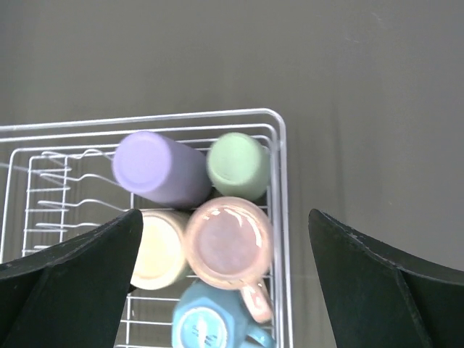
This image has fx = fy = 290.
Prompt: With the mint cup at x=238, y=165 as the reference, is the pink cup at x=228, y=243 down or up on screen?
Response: down

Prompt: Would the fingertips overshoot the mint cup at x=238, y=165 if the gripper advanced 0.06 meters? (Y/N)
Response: N

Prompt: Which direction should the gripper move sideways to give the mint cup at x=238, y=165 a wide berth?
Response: left

